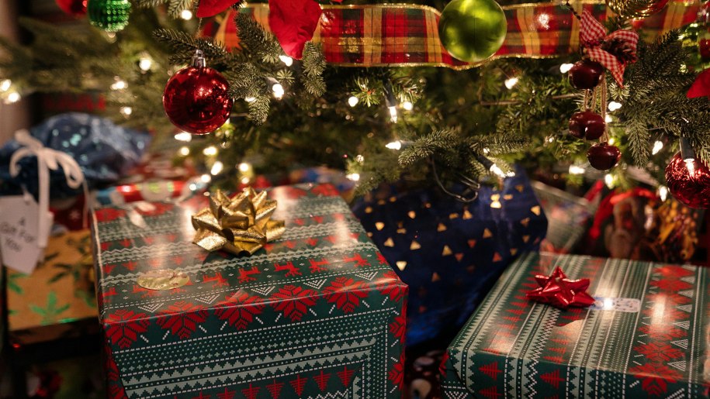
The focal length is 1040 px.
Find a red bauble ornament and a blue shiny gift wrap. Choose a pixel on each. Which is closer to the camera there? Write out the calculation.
Red bauble ornament: at (197, 98), depth ~ 105.4 cm
Blue shiny gift wrap: at (451, 247), depth ~ 127.2 cm
Comparison: 105.4 < 127.2
Answer: red bauble ornament
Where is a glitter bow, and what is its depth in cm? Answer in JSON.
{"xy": [237, 222], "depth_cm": 116.4}
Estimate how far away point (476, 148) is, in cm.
117.3
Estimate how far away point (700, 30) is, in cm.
115.9
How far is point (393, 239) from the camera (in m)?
1.267
